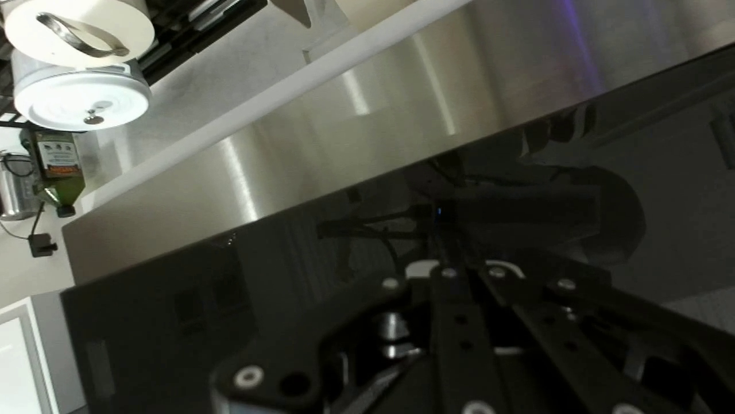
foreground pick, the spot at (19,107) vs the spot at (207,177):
the spot at (207,177)
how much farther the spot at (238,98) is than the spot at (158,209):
28.9 inches
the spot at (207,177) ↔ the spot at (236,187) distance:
1.2 inches
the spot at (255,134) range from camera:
11.8 inches
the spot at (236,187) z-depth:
12.3 inches
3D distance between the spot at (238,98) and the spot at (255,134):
33.7 inches
